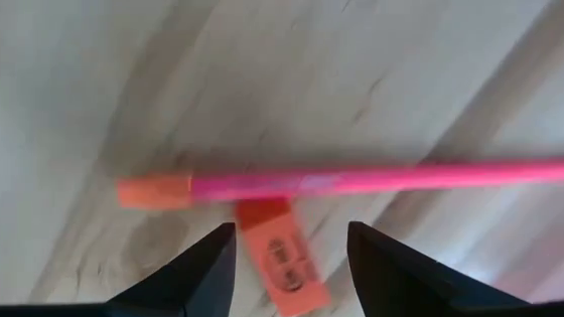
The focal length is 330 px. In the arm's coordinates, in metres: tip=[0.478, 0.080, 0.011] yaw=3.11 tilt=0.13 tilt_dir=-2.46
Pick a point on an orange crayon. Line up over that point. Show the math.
Orange crayon: at (280, 256)
Spot straight below the gripper: (291, 223)
Offset right in the image ≈ -0.004 m
Offset up in the image ≈ -0.012 m
Image right, in the arm's axes = (cos(yaw), sin(yaw)) = (cos(3.11), sin(3.11)) = (-1.000, 0.032)
Image up, in the arm's axes = (-sin(yaw), cos(yaw)) = (-0.032, -1.000)
Move = offset right × image right + offset up × image up = -0.004 × (-1.000, 0.032) + (-0.012) × (-0.032, -1.000) = (0.004, 0.012) m
Goal = tip + move = (0.478, 0.080) + (0.004, 0.012) = (0.482, 0.092) m
Distance to move = √(0.004² + 0.012²) = 0.013 m
Lined up to begin with (within 0.02 m)? 0.013 < 0.02, so yes
